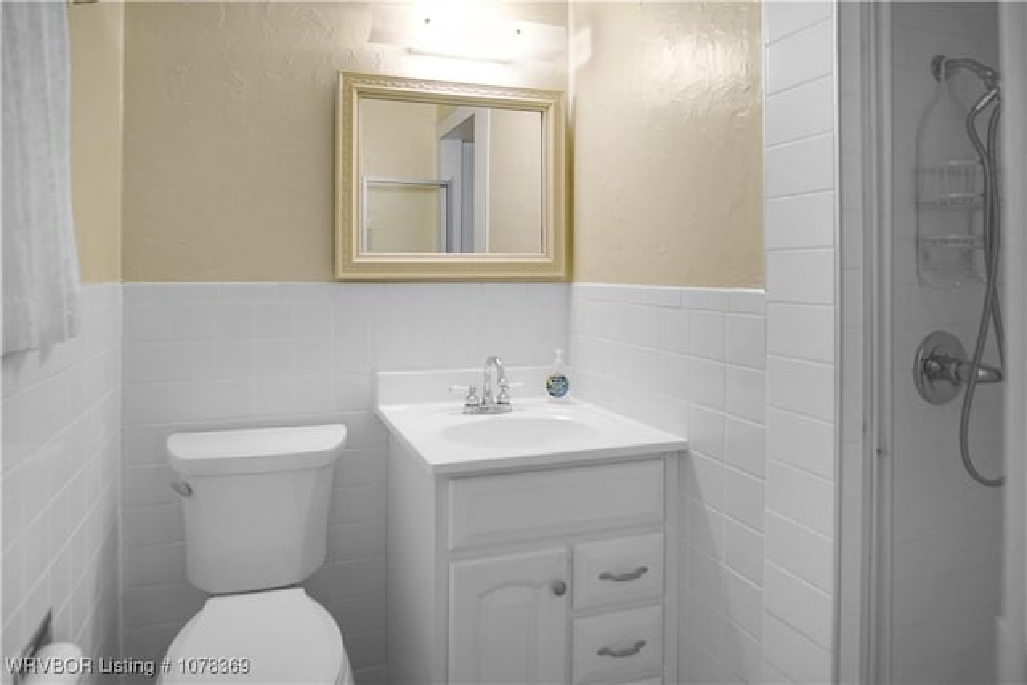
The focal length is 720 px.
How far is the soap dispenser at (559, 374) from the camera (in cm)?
224.6
